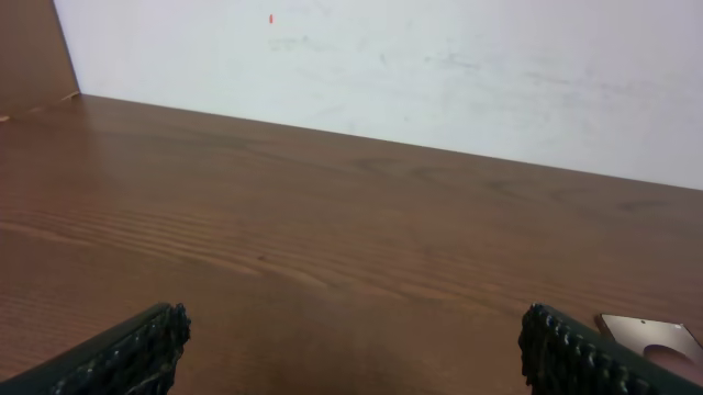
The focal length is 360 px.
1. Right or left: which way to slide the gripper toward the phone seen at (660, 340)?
right
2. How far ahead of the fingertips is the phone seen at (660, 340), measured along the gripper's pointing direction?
14.9 centimeters
